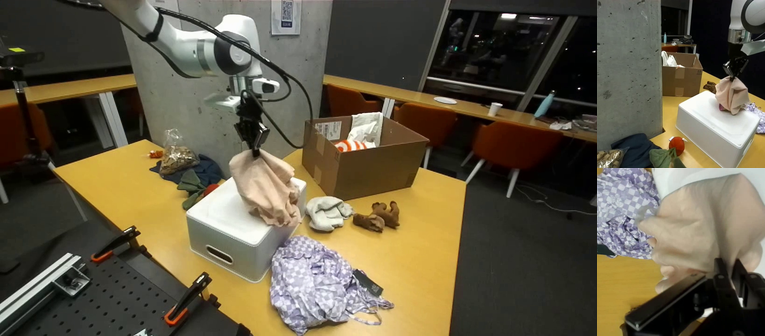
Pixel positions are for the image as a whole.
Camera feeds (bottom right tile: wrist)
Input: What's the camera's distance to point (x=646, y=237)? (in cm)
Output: 52.1 centimeters
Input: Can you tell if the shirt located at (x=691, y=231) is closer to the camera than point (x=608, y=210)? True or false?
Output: true
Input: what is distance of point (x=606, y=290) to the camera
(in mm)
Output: 682 millimeters
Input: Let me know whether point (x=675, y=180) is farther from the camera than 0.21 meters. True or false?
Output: true
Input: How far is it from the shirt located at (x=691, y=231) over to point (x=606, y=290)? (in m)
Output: 0.597 meters
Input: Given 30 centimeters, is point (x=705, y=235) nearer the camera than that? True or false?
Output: true
